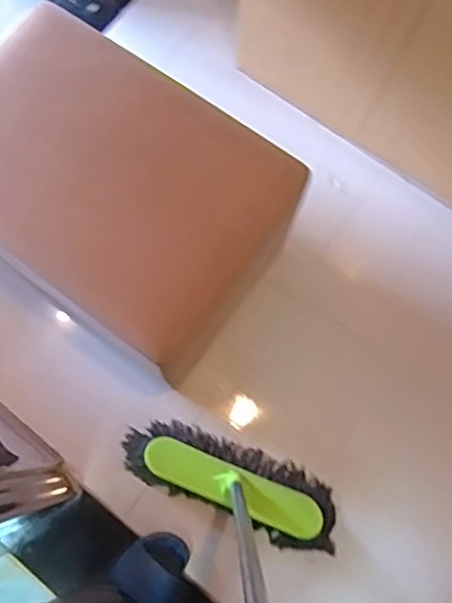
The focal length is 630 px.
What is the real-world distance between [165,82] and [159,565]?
0.959m

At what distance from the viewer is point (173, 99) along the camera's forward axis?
1.179 meters

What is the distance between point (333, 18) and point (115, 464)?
103.4 centimetres

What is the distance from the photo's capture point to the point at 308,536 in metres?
1.343

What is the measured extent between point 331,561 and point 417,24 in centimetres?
108.1

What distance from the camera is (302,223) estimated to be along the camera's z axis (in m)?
1.651

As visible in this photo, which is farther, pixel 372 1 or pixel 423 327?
pixel 423 327

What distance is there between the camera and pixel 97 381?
1.429 m

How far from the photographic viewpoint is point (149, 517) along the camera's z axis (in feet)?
4.530

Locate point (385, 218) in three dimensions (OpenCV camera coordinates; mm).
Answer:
(400, -211, 1611)

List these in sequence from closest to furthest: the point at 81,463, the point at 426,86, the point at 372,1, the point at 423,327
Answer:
the point at 372,1 → the point at 426,86 → the point at 81,463 → the point at 423,327

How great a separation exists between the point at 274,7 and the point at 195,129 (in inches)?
12.82

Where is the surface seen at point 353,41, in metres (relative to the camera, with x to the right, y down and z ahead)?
(0.247, -0.504, 1.210)

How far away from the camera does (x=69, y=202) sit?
120.8 cm

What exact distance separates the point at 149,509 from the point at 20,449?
306 millimetres

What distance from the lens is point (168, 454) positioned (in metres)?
1.369

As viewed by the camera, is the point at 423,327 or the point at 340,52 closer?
the point at 340,52

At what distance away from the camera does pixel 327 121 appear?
4.794 ft

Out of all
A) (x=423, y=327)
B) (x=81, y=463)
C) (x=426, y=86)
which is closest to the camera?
(x=426, y=86)

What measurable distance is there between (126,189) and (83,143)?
0.402 ft

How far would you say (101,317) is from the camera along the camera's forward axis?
49.97 inches

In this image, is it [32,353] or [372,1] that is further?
[32,353]

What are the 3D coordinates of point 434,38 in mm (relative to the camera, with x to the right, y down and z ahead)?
(369, -467, 1119)
